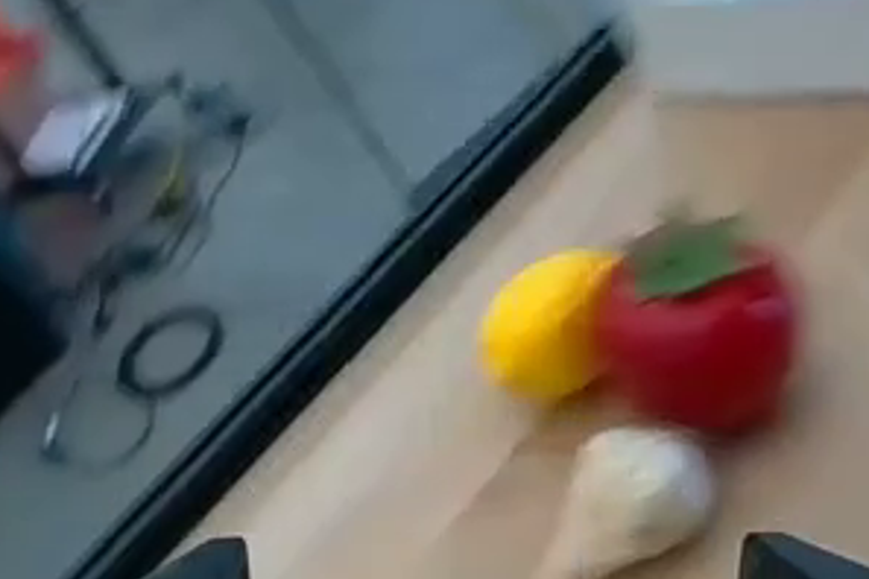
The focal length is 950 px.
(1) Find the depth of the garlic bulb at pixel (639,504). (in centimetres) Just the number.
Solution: 28.3
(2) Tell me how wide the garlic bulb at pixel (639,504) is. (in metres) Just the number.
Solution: 0.052
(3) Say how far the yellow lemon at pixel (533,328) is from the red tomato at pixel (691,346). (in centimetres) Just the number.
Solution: 6.7
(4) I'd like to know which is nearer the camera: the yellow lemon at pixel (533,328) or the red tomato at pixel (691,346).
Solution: red tomato
